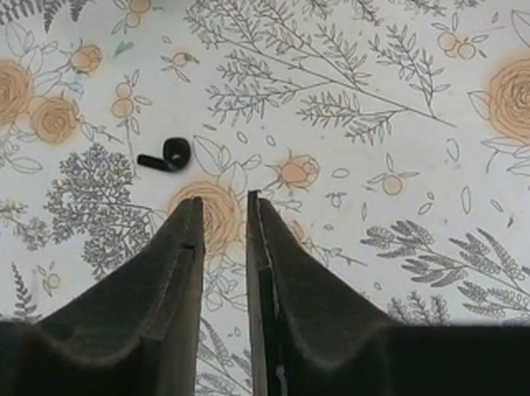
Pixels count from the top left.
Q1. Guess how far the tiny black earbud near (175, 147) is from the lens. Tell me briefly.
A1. The tiny black earbud near (175, 147) sits about 34.3 centimetres away.

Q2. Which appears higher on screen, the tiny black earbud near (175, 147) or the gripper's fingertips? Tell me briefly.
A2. In the shot, the tiny black earbud near (175, 147) appears higher than the gripper's fingertips.

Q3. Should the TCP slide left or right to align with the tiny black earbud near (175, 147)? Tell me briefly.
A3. Left for the tiny black earbud near (175, 147).

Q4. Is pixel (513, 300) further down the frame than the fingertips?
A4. Yes.

